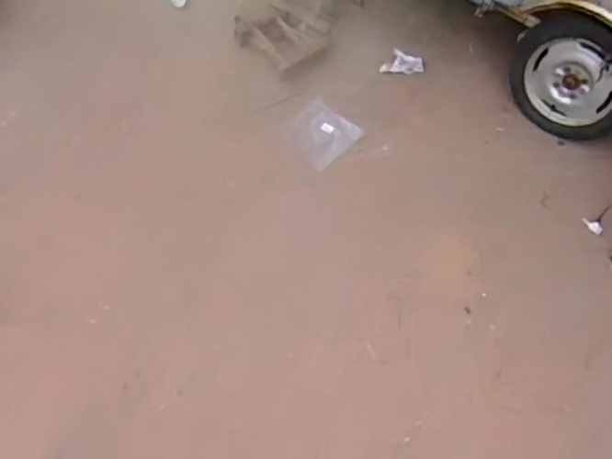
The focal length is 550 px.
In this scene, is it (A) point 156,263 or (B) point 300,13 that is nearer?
(A) point 156,263

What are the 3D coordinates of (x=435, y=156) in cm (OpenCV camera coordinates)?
(42.0, -23.8, 177.8)

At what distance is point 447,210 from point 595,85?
0.60 m

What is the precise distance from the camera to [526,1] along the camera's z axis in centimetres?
170.0

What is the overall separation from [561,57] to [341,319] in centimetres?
109.9

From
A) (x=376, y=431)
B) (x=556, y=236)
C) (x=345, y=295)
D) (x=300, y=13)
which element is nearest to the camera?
(x=376, y=431)

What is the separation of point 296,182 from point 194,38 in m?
0.71

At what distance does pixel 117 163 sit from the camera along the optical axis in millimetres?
1698

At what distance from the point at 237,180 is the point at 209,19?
0.72 meters

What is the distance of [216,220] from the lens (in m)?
1.63

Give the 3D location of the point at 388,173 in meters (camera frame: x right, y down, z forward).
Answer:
(0.263, -0.178, 1.745)

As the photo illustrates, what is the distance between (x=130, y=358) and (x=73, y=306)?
21.3 cm

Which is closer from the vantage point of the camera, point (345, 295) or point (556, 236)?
point (345, 295)

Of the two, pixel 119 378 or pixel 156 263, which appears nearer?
pixel 119 378

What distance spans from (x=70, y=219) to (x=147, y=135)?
36.4 centimetres

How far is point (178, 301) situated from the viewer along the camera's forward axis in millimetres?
1466

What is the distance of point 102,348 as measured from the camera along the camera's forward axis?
140.5 centimetres

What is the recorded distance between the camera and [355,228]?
164.3cm

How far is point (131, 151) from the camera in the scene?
1.72m

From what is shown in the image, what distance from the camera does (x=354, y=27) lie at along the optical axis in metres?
2.04

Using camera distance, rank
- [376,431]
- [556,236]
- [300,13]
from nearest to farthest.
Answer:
[376,431]
[556,236]
[300,13]

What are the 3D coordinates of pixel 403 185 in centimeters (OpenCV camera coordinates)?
(31.1, -13.9, 173.3)

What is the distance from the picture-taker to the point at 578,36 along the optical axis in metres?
1.67
